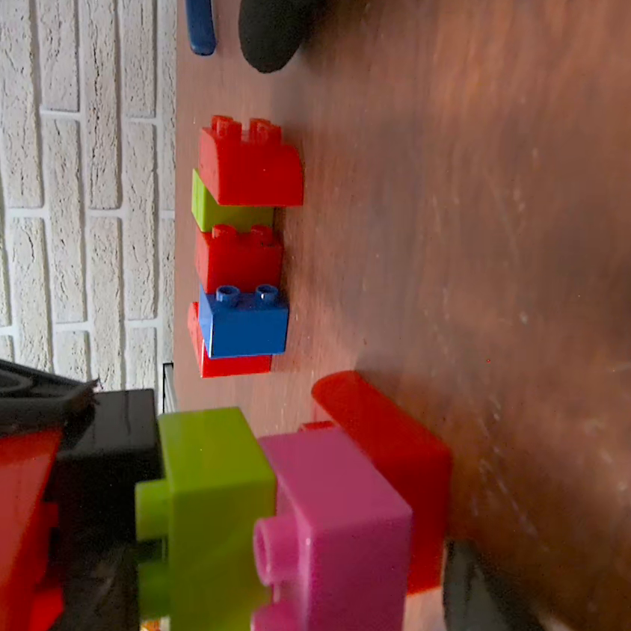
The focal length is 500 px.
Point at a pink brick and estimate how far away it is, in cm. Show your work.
Pixel: (336, 561)
Edge pixels: (257, 565), (409, 570)
Size in pixels = √((409 − 257)² + (570 − 565)²) = 152 px
Physical size ≈ 2.5 cm
Distance = focal length × physical size / size in pixels = 500 × 2.5 / 152 = 8.2 cm
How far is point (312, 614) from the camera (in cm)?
8.0
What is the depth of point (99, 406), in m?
0.131
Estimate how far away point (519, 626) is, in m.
0.075
